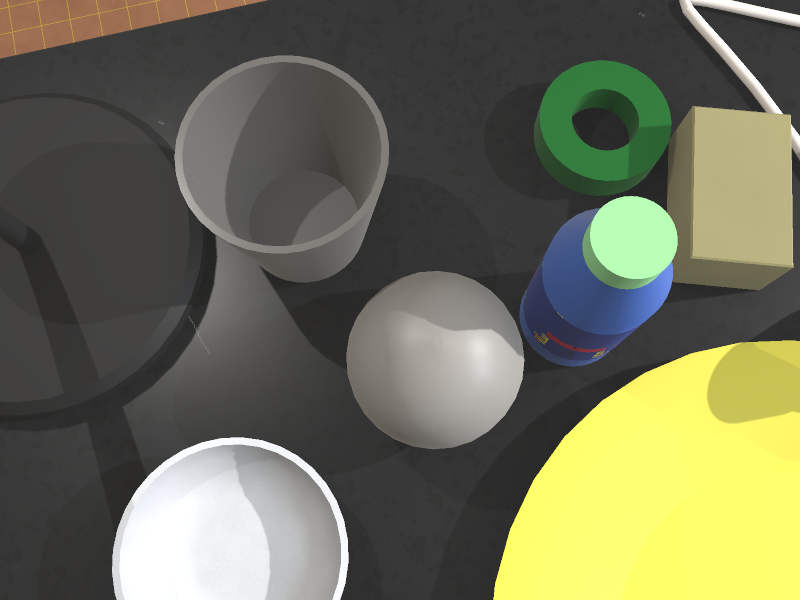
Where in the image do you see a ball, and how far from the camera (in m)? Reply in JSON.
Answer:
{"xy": [435, 360], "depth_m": 0.330}

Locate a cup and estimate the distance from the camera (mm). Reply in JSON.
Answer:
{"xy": [284, 164], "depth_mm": 417}

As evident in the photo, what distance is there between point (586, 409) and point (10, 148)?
29.6 cm

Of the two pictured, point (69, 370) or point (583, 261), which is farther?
point (69, 370)

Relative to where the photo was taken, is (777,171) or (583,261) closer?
(583,261)

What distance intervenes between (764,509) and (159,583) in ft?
0.868

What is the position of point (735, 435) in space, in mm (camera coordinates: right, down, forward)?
(149, 60, 387)

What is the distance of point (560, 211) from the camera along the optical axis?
42.4cm

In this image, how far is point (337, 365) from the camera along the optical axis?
0.404 meters

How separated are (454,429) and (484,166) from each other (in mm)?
148

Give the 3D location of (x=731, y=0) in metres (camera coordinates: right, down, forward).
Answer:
(0.170, -0.154, 0.447)

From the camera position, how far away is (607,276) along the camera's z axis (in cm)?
30.1

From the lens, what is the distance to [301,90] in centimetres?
36.6

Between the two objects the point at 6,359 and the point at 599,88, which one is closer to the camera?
the point at 6,359

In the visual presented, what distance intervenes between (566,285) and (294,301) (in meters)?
0.143

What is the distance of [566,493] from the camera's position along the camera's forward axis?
1.227 feet

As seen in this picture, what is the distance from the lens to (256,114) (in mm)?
376

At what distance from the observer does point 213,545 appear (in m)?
0.380

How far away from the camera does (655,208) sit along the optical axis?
302 mm
